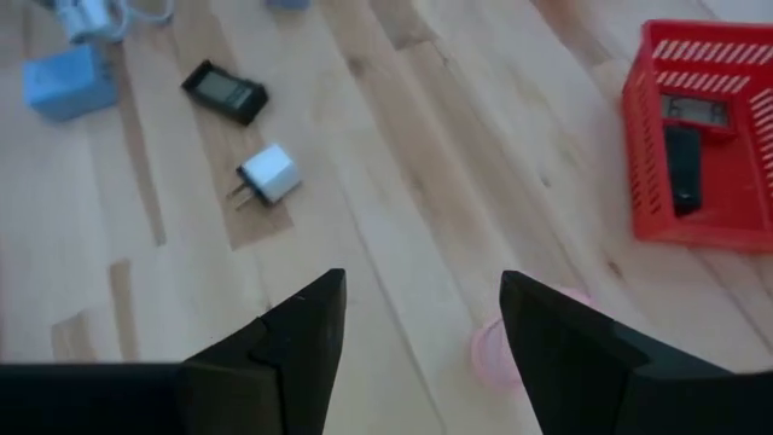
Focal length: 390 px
**Question:** How wide does the white plug block @ column 268, row 175 measure?
A. 5 cm B. 2 cm C. 3 cm
**Answer:** C.

**Question:** Sanity check: how long is the flat black rectangle @ column 224, row 92 really?
A. 4 cm B. 3 cm C. 7 cm D. 11 cm
**Answer:** C.

**Question:** Calculate the distance from the flat black rectangle @ column 224, row 92 to the white plug block @ column 268, row 175.
A. 2 cm B. 5 cm C. 10 cm D. 22 cm
**Answer:** C.

